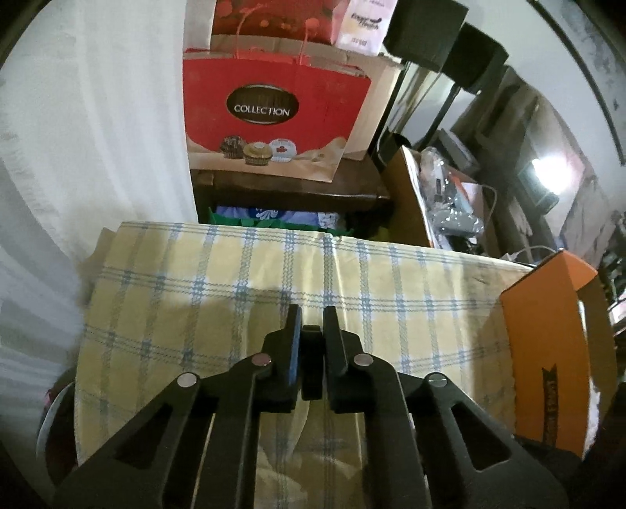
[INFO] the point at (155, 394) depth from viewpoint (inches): 4.1
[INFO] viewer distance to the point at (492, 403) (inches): 5.4
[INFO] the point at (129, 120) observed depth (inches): 6.4
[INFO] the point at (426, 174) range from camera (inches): 20.1
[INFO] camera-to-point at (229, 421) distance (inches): 1.9
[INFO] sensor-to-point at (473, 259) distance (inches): 8.6
